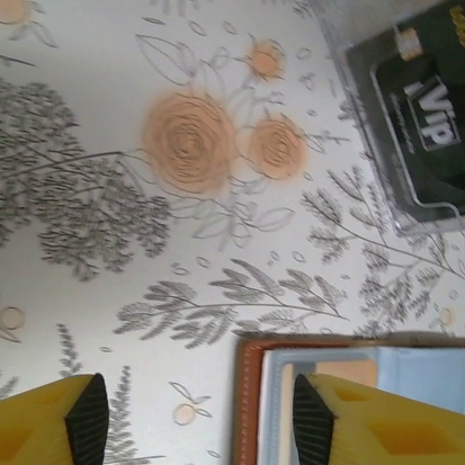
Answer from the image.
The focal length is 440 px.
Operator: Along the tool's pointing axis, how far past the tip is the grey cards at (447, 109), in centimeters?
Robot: 12.6 centimeters
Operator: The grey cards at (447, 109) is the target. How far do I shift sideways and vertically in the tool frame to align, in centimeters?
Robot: Right by 10.9 centimeters, up by 3.8 centimeters
